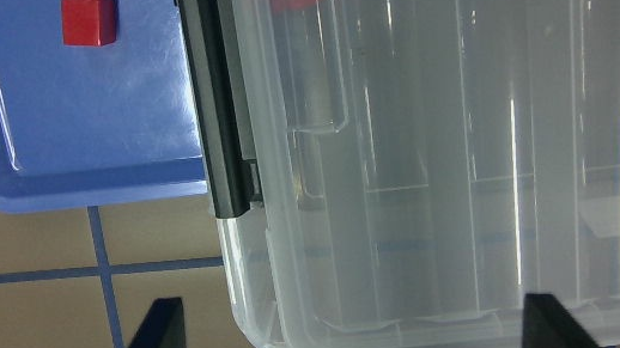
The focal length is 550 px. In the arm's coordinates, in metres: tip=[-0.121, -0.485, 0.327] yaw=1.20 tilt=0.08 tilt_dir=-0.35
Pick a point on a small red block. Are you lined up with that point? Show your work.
Small red block: at (90, 23)
Going straight down, the gripper lands at: (323, 101)
Gap right in the image ≈ -0.185 m
Gap up in the image ≈ 0.074 m
Image right, in the arm's axes = (cos(yaw), sin(yaw)) = (cos(1.20), sin(1.20)) = (0.362, 0.932)
Image up, in the arm's axes = (-sin(yaw), cos(yaw)) = (-0.932, 0.362)
Move = gap right × image right + gap up × image up = -0.185 × (0.362, 0.932) + 0.074 × (-0.932, 0.362) = (-0.136, -0.146) m
Goal = tip + move = (-0.121, -0.485) + (-0.136, -0.146) = (-0.257, -0.631) m
Distance to move = √((-0.136)² + (-0.146)²) = 0.200 m
Lined up (within 0.02 m)? 0.200 ≥ 0.02, so no
